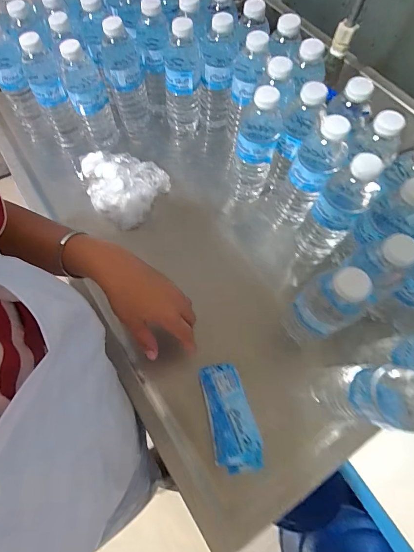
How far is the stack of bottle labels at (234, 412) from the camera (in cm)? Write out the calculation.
Opposite edges: (220, 364), (243, 472)
Actual size ≈ 14.7 cm
Apparent size = √((243 − 220)² + (472 − 364)²) = 110 px
Focal length ≈ 340 px
Distance = focal length × actual size / apparent size = 340 × 14.7 / 110 = 45.4 cm
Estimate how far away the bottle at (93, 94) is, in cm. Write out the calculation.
Opposite edges: (66, 39), (111, 148)
Actual size ≈ 20.7 cm
Apparent size = √((111 − 66)² + (148 − 39)²) = 118 px
Distance = focal length × actual size / apparent size = 340 × 20.7 / 118 = 59.6 cm
